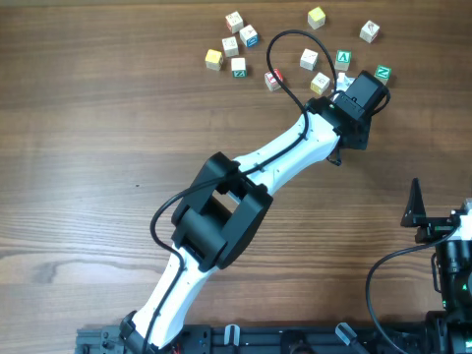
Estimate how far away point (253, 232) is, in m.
0.545
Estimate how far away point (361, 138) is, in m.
0.832
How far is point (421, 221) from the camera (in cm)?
68.4
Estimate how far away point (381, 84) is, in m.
0.697
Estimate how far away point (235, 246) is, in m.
0.529
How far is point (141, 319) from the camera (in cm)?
66.7
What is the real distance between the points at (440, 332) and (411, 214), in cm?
17.3
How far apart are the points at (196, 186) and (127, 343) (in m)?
0.323
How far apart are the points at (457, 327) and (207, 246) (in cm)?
38.0
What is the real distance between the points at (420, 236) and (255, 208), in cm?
32.5
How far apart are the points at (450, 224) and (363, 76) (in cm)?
26.4
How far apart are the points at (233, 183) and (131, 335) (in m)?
0.317
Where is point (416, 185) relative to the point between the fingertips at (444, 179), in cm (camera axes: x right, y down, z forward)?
-5.2, 0.9, -1.5
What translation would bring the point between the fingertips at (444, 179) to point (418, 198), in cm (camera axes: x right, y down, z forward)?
-5.4, 2.9, -3.3
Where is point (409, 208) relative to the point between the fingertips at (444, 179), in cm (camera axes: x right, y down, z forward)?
-5.8, 4.8, 0.0
